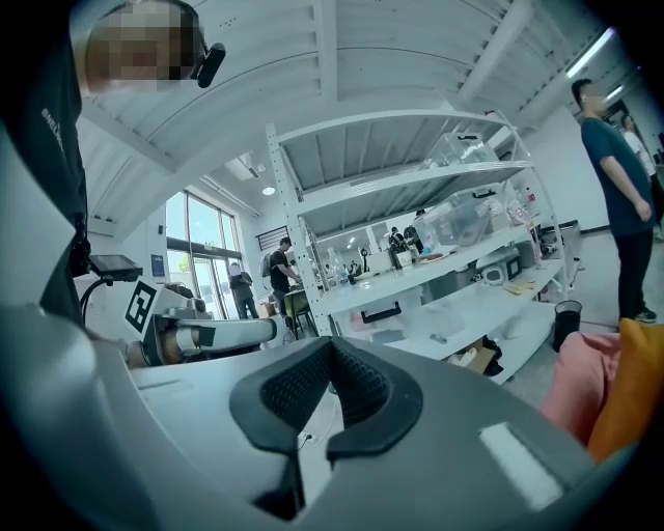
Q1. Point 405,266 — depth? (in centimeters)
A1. 80.0 centimeters.

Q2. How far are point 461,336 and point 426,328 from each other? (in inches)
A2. 7.1 inches or so.

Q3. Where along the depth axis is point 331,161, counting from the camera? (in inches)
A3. About 39.7 inches.

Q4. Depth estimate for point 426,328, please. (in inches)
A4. About 27.5 inches from the camera.

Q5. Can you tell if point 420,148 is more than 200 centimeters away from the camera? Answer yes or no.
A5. No.

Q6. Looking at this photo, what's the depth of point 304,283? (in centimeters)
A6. It's about 61.2 centimeters away.

